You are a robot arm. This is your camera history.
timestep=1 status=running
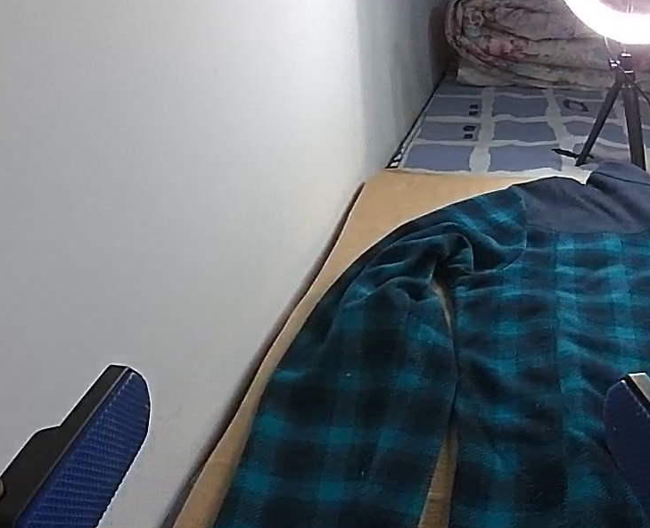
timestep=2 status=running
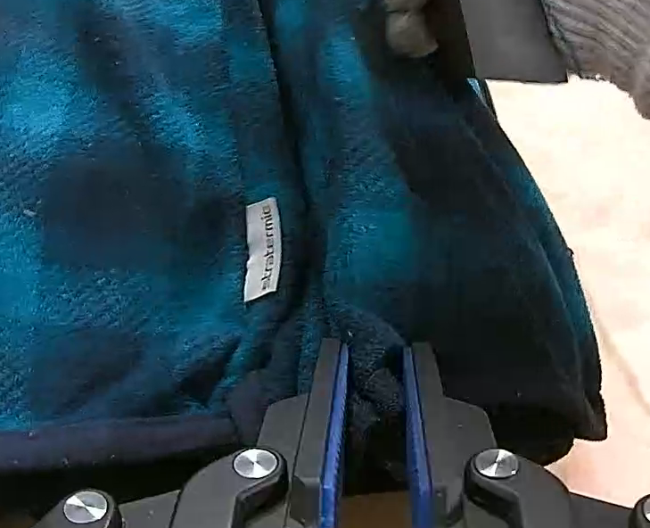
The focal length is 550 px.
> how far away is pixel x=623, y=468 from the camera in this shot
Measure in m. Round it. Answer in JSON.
{"result_m": 0.27}
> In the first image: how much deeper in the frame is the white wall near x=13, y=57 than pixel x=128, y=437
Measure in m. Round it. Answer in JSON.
{"result_m": 0.13}
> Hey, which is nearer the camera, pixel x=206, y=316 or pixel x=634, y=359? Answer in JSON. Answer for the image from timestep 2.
{"result": "pixel x=206, y=316"}
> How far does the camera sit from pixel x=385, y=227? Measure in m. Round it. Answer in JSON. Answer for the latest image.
{"result_m": 0.16}
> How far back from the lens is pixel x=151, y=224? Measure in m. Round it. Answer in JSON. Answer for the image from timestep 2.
{"result_m": 0.16}
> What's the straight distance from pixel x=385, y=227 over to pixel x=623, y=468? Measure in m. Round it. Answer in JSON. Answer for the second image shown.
{"result_m": 0.23}
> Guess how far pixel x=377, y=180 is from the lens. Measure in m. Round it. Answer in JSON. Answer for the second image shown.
{"result_m": 0.16}
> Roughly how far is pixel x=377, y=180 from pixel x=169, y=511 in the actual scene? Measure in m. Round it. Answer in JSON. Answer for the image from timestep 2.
{"result_m": 0.11}
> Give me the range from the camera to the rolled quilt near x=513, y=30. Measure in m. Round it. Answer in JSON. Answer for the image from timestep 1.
{"result_m": 1.27}
